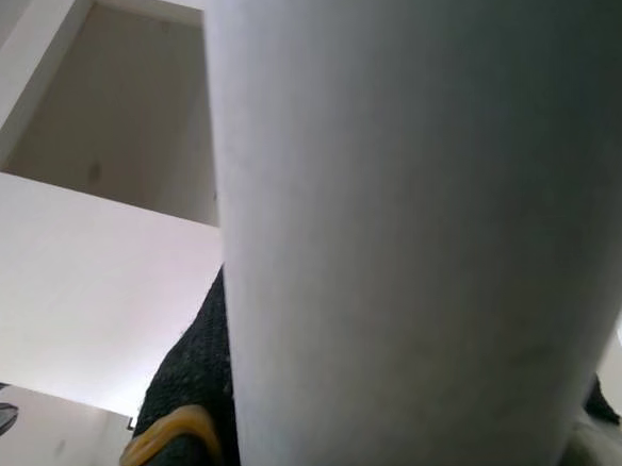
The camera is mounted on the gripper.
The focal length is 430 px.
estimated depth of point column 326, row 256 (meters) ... 0.05
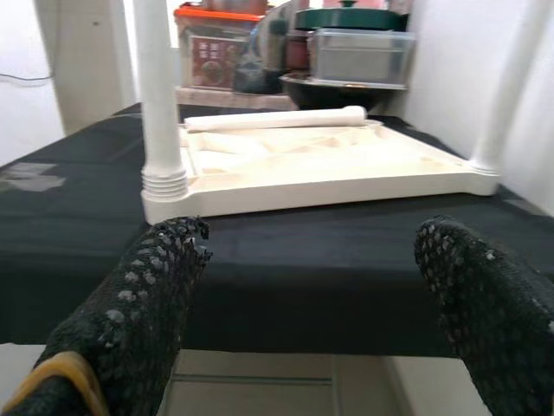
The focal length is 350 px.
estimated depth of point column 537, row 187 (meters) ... 0.54
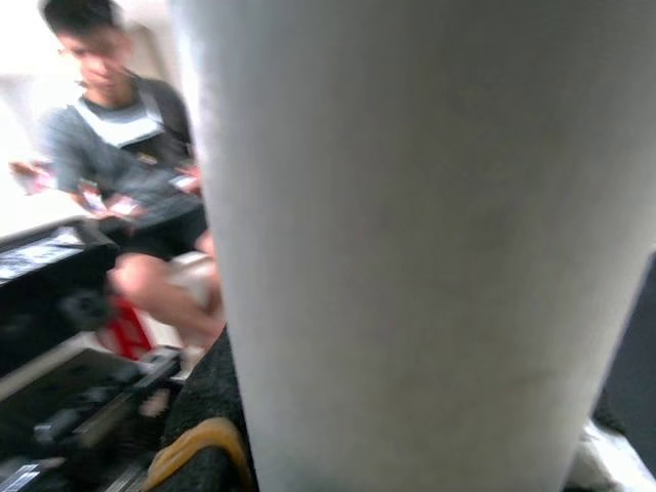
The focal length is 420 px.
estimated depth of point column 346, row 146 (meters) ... 0.04
